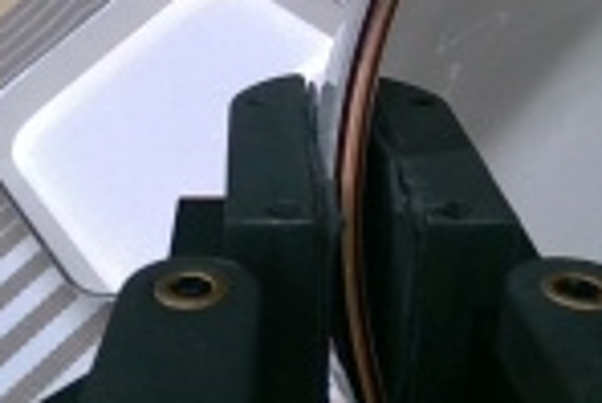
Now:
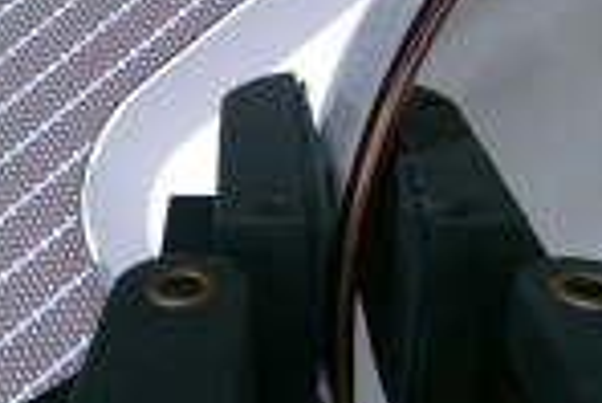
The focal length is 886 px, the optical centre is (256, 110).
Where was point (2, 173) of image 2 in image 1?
out of view
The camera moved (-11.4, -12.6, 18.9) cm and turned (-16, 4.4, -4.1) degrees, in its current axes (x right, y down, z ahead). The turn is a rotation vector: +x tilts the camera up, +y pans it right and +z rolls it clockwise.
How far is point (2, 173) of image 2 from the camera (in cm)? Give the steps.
In image 1: out of view, so can't triangulate
Depth by eye ≈ 21.3 cm
